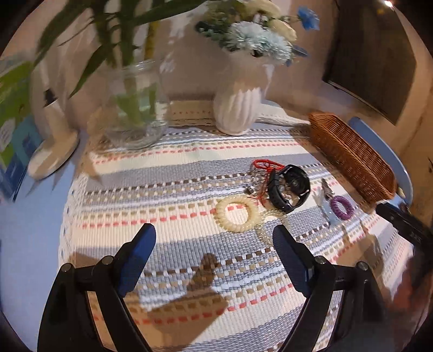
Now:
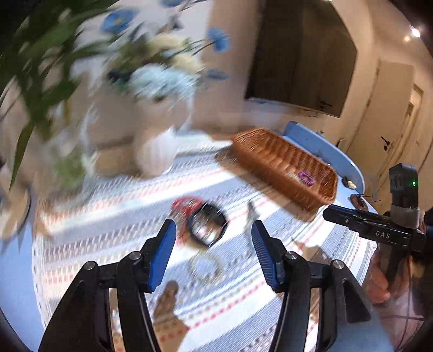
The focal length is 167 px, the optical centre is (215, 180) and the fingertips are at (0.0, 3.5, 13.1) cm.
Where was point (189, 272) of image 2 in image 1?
[257, 239]
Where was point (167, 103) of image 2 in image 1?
[264, 61]
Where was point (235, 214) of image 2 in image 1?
[312, 185]
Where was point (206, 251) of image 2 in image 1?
[283, 217]
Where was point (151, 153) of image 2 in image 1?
[237, 108]
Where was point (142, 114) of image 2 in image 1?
[235, 66]
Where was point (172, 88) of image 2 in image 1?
[271, 48]
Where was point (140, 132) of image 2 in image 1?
[227, 84]
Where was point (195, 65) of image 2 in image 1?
[292, 34]
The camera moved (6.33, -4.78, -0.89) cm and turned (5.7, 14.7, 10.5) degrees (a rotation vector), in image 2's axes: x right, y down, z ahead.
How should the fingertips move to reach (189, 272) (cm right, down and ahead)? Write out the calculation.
Match in image 1: (257, 239)
Lens distortion: too large to triangulate
Depth by eye ≈ 21.1 cm
Right of the camera ≈ -3.8 cm
Down from the camera ≈ 13.1 cm
From the fingertips = (right, down, depth) - fingertips = (-3.8, 13.1, 21.1) - (0.0, 3.5, 13.1) = (-3.8, 9.6, 8.0) cm
If I closed now, would that point be between the fingertips? no
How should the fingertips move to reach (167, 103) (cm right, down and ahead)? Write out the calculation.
Match in image 1: (264, 61)
Lens distortion: too large to triangulate
Depth by eye ≈ 24.1 cm
Right of the camera ≈ -7.7 cm
Down from the camera ≈ -12.4 cm
From the fingertips = (right, down, depth) - fingertips = (-7.7, -12.4, 24.1) - (0.0, 3.5, 13.1) = (-7.7, -15.9, 11.0) cm
If I closed now, would that point be between the fingertips? no
